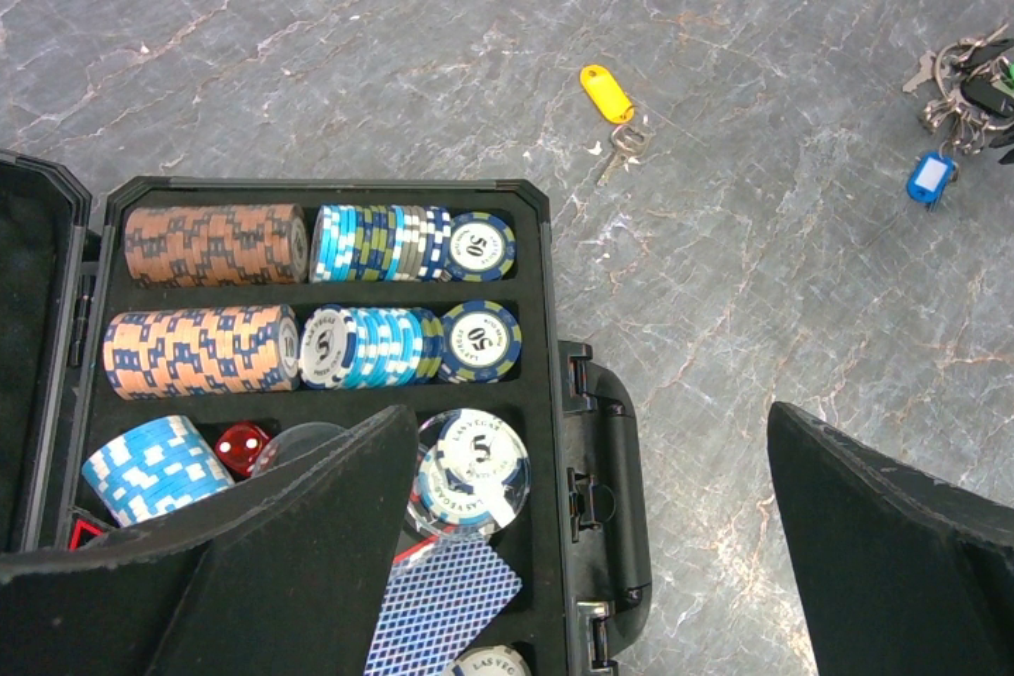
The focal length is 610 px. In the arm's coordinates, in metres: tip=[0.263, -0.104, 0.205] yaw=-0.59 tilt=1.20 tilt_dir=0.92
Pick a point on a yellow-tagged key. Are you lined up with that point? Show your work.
Yellow-tagged key: pixel (597, 80)
Spot straight below the gripper: (544, 471)
Offset right in the image ~ 0.034 m
Offset up in the image ~ 0.264 m
Image right, in the arm's axes = (cos(yaw), sin(yaw)) = (cos(-0.59), sin(-0.59)) = (0.831, -0.556)
Image up, in the arm's axes = (-sin(yaw), cos(yaw)) = (0.556, 0.831)
Move = offset right * image right + offset up * image up = 0.034 * (0.831, -0.556) + 0.264 * (0.556, 0.831) = (0.175, 0.200) m
Goal = tip + move = (0.263, -0.104) + (0.175, 0.200) = (0.438, 0.096) m
Length of the move = sqrt(0.175**2 + 0.200**2) = 0.266 m
Lined up (within 0.02 m)? 0.266 >= 0.02, so no
